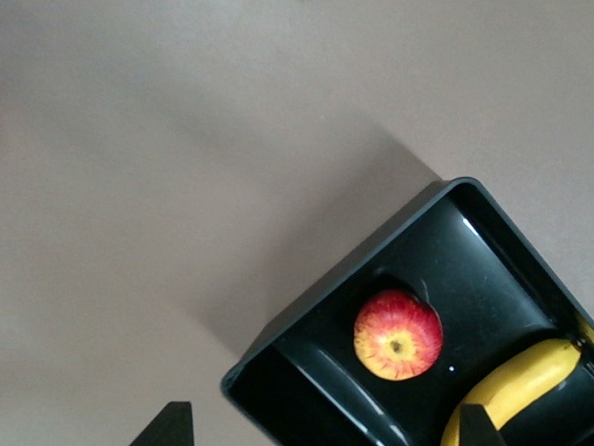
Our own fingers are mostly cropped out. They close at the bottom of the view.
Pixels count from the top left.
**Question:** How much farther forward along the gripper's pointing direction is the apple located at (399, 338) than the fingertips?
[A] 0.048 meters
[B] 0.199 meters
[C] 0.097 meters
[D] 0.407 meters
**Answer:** [B] 0.199 meters

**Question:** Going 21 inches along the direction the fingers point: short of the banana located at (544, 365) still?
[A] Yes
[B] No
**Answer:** [B] No

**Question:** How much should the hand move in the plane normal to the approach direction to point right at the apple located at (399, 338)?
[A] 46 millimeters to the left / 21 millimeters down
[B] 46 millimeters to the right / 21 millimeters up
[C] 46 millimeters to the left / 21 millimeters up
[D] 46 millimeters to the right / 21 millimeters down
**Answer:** [D] 46 millimeters to the right / 21 millimeters down

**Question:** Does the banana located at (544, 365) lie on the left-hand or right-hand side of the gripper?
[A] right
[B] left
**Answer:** [A] right

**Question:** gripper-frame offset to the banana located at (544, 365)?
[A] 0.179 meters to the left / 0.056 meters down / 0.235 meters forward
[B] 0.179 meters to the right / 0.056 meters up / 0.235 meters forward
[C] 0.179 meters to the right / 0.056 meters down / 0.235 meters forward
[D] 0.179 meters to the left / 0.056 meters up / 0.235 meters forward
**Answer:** [C] 0.179 meters to the right / 0.056 meters down / 0.235 meters forward

